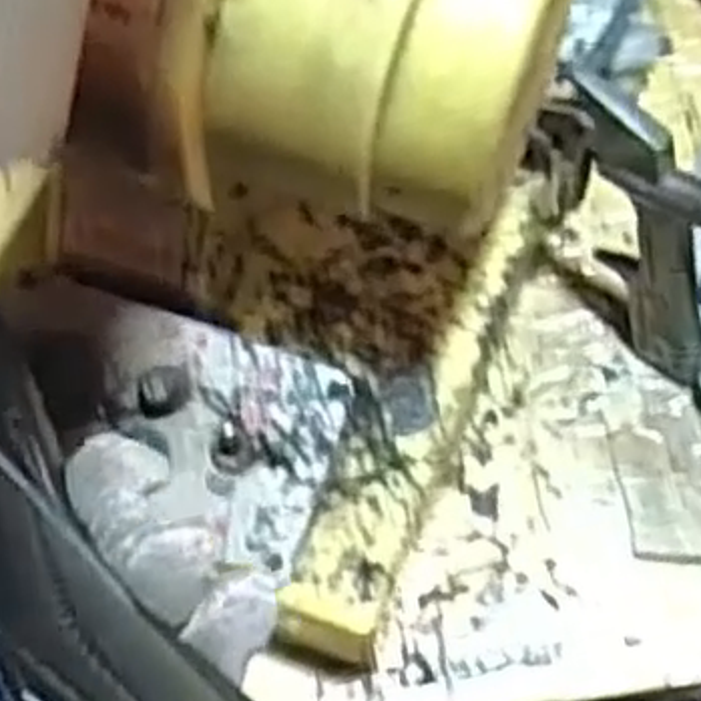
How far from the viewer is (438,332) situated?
16.97 inches

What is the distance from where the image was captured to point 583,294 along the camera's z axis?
0.498 m

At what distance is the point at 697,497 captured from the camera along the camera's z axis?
0.463 metres

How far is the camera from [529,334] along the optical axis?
493 millimetres

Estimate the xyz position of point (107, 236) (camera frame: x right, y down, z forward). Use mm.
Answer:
(-76, -36, 418)

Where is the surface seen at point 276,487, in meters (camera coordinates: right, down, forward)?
(-0.022, 0.041, 0.395)

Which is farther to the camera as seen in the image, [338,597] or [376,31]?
[338,597]

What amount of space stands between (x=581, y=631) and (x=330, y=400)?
0.128 meters

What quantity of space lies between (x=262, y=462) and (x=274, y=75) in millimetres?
129

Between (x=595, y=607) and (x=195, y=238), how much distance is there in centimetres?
18.6

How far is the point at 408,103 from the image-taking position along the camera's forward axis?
31.5 centimetres

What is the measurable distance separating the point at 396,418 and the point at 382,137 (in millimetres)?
123

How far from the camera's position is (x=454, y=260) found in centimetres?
44.1

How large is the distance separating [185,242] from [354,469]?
0.089 m

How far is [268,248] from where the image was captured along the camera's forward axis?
1.465 ft

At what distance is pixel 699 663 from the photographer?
0.438m

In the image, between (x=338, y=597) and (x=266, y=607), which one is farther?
(x=338, y=597)

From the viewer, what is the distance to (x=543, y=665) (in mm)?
440

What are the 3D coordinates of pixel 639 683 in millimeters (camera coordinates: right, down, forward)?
(98, 113, 437)
